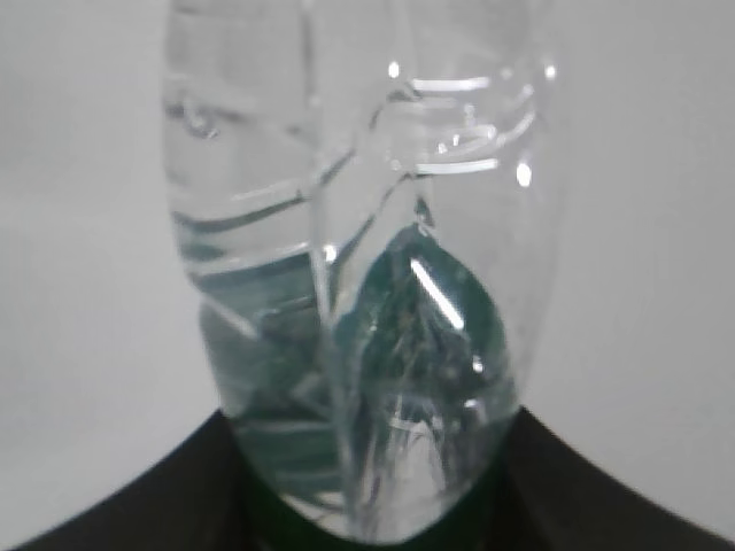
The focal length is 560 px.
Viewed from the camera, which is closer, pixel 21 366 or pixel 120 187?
pixel 21 366

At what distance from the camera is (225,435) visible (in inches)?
3.32

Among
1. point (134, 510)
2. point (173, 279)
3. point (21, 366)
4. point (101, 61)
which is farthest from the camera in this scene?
point (173, 279)

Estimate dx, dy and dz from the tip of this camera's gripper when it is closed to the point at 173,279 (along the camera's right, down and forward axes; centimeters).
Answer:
(-12.2, -1.0, 23.3)

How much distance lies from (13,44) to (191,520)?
0.257 metres

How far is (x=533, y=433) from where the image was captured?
8.6cm

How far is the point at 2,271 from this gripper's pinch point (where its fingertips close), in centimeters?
19.7

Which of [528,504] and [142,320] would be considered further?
[142,320]

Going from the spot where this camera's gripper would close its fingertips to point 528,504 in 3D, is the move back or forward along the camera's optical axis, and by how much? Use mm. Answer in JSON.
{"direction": "back", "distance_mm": 54}

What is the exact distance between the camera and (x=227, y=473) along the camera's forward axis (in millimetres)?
75

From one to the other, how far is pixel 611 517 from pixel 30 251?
26.4cm

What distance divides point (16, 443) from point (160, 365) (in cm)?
10.1

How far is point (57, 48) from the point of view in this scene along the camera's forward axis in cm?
27.1

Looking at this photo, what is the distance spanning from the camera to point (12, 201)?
0.246 m

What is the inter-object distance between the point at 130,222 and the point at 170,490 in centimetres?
27.6

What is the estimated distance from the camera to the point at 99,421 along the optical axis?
0.295 m

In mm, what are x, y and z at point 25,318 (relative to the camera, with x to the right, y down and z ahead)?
(-153, 29, 253)

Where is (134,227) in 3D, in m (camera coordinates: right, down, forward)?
(-0.134, -0.015, 0.323)

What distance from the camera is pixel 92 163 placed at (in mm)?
292

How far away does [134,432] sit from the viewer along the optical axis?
1.058 feet

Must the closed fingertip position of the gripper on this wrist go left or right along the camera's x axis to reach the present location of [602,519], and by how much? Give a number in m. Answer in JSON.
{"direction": "right", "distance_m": 0.027}

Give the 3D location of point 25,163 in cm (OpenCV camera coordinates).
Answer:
(-15.3, -4.0, 25.3)

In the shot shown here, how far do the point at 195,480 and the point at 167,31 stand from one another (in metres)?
0.331

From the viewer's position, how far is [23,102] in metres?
0.252

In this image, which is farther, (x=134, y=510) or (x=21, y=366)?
(x=21, y=366)

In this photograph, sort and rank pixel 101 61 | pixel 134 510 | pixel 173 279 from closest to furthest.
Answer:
1. pixel 134 510
2. pixel 101 61
3. pixel 173 279

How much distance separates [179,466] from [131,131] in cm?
28.5
